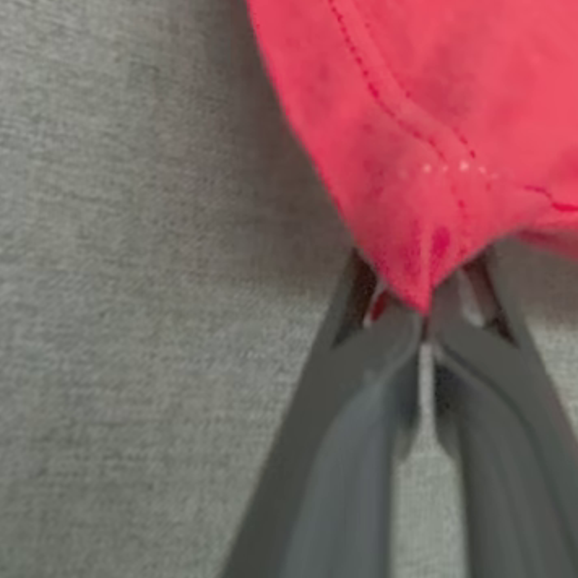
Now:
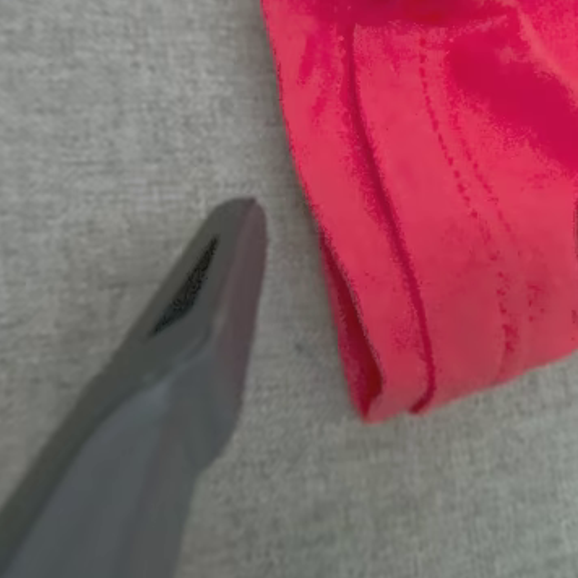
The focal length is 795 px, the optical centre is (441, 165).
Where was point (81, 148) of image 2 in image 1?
out of view
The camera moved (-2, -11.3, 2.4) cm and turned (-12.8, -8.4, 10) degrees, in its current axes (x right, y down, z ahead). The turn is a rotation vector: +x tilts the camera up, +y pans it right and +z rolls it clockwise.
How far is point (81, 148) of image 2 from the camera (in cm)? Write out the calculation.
Match in image 1: out of view, so can't triangulate
Estimated depth ≈ 11.2 cm
